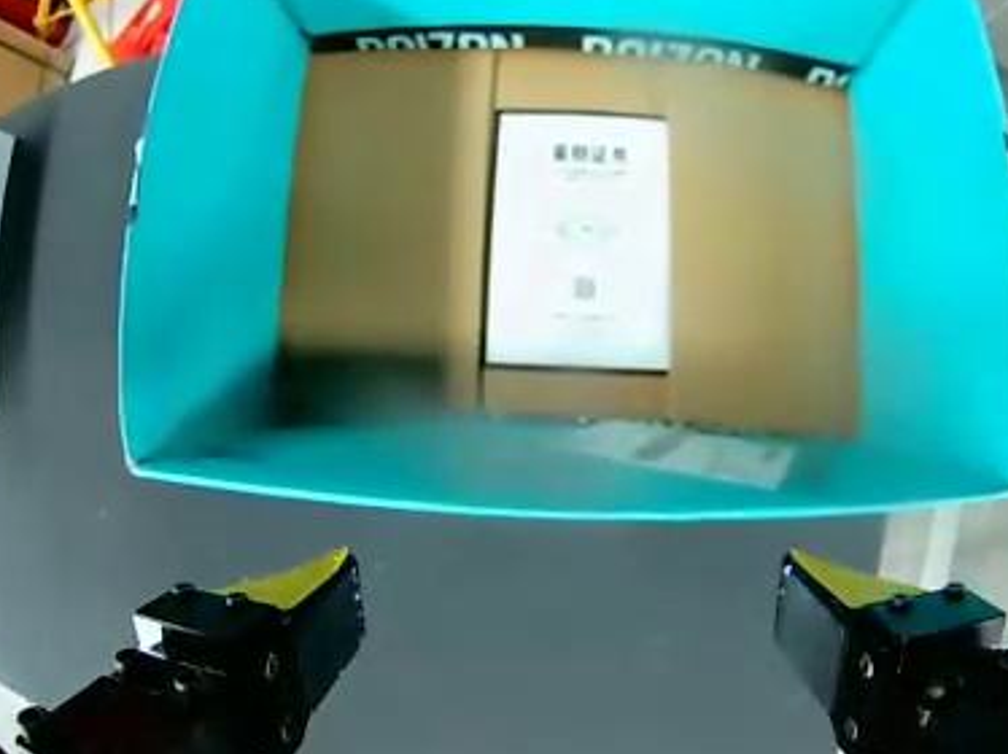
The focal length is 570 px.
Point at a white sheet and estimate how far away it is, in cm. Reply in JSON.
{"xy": [578, 241], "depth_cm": 34.7}
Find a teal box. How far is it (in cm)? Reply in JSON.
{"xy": [198, 211], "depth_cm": 23.6}
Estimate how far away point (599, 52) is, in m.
0.337
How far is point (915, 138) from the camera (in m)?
0.271
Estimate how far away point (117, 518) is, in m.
0.345
